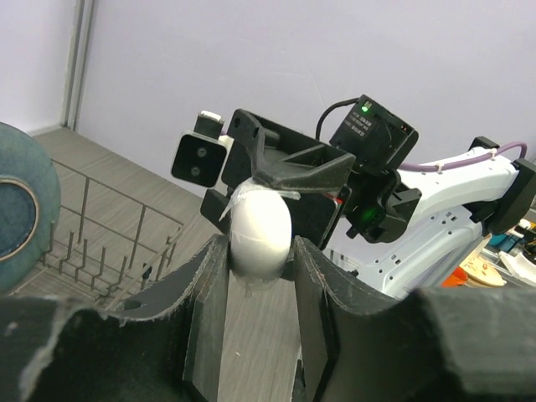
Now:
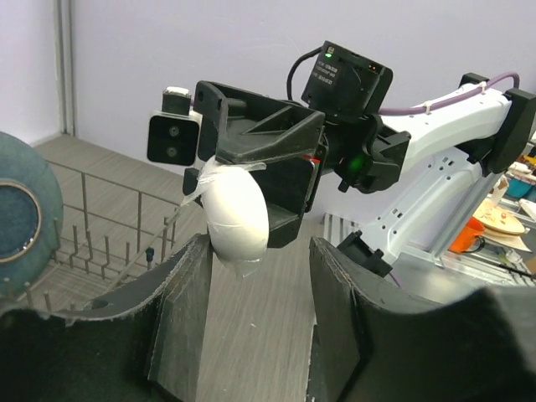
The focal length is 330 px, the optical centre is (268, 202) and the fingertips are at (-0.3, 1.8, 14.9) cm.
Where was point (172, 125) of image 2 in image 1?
[201, 146]
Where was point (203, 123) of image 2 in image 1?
[233, 148]
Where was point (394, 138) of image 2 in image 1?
[406, 194]
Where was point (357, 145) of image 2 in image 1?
[372, 196]
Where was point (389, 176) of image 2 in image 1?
[397, 230]
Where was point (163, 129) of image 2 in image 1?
[192, 148]
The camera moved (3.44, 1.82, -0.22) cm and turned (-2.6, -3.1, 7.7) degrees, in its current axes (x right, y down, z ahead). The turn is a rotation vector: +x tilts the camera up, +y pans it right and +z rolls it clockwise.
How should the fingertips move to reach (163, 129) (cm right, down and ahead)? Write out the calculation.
In image 1: (192, 148)
Lens distortion: small
Without the rotation = (192, 148) rotated by (2.6, 3.1, -7.7) degrees = (203, 143)
Disparity in x = 203 - 163 = 40 px
Pixels from centre = 203 - 268 = -65 px
Depth = (focal length * move right - pixels from centre * move ahead) / disparity = (330 * 3.44 - (-65) * (-0.22)) / 40 = (1135.2 - 14.3) / 40 = 1120.9 / 40 = 28.0 cm
Right of the camera = (x - centre x) * depth / focal length = (163 - 268) * 28.0 / 330 = -8.9 cm
Down from the camera = (y - centre y) * depth / focal length = (129 - 202) * 28.0 / 330 = -6.2 cm
Offset = (right, down, depth) - fingertips = (-8.9, -6.2, 28.0) - (-0.3, 1.8, 14.9) = (-8.6, -8.0, 13.1) cm
Would closing now pinch that exact spot? no
